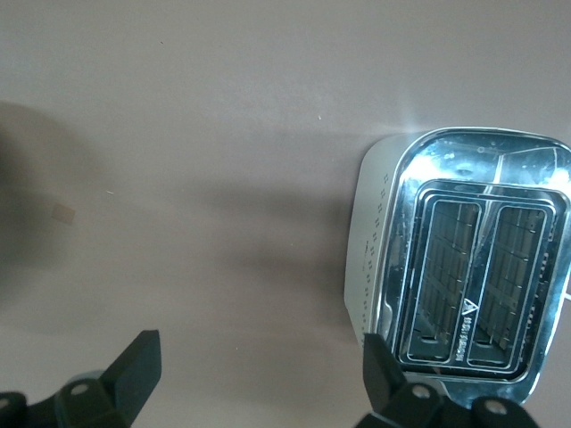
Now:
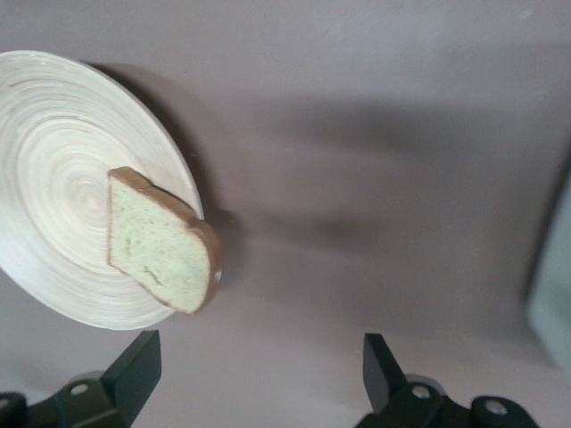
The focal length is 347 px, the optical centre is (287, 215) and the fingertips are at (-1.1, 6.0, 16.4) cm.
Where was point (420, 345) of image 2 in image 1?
[281, 340]
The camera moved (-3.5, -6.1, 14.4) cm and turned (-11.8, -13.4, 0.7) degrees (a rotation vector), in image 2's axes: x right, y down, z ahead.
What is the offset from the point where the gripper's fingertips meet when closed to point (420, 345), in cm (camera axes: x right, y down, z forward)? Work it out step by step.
Match in image 1: (281, 340)
Lens distortion: small
Corrected for the turn = (281, 340) rotated by (11.8, 13.4, -0.7) degrees = (363, 265)
Disparity in y = 265 − 345 = -80 px
Pixels from centre = 265 − 215 = 50 px
Depth = (focal length × move down − pixels from centre × move ahead) ÷ disparity = (347 × (-6.1) − 50 × 14.4) ÷ (-80) = (-2116.7 − 720) ÷ (-80) = -2836.7 ÷ (-80) = 35.5 cm
Right of the camera ≈ 13.7 cm
Down from the camera ≈ 13.5 cm
From the fingertips = (right, down, depth) − fingertips = (13.7, 13.5, 35.5) − (-1.1, 6.0, 16.4) = (14.8, 7.5, 19.1) cm
Between the fingers? no
